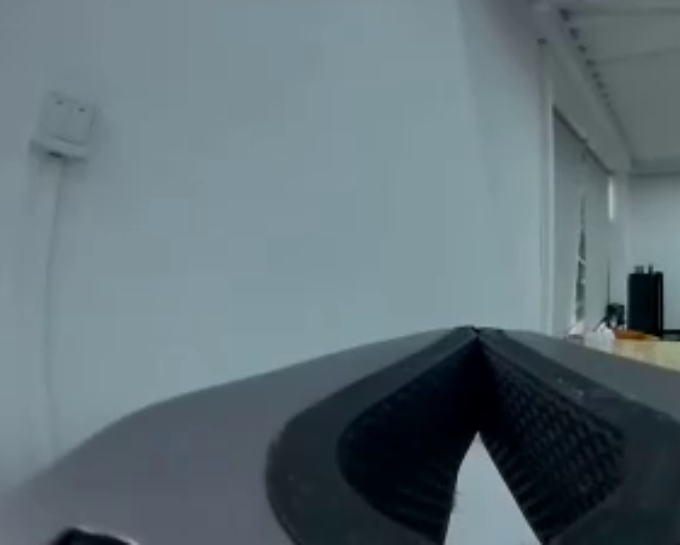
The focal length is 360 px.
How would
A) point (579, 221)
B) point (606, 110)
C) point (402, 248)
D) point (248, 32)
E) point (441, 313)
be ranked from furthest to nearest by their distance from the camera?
1. point (579, 221)
2. point (606, 110)
3. point (441, 313)
4. point (402, 248)
5. point (248, 32)

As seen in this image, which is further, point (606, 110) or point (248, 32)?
point (606, 110)

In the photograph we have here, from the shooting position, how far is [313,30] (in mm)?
688

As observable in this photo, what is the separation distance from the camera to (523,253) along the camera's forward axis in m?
1.572

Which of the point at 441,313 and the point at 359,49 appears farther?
the point at 441,313

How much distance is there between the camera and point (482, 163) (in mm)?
1240

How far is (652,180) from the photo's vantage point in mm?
3866

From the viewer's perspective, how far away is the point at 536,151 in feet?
5.411

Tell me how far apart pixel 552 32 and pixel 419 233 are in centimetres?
163.6

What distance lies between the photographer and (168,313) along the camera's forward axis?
0.621 meters

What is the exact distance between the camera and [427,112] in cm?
98.1

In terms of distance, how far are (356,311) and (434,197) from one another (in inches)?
16.54

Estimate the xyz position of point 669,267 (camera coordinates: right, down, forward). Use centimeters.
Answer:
(452.3, 25.1, 389.4)

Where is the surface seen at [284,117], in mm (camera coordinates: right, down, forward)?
(-121, -293, 693)

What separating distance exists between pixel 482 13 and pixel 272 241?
4.079 ft

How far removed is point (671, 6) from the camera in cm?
110.6

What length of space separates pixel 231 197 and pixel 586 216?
153.00 inches

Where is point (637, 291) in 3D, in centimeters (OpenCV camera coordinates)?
(413.1, 55.5, 421.6)

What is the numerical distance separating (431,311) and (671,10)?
2235 millimetres

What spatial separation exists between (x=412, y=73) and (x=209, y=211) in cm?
67.0

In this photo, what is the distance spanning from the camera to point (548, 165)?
1.698m

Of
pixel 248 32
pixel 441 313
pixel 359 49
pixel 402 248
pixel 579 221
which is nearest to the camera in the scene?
pixel 248 32

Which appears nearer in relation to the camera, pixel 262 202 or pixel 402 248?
pixel 262 202
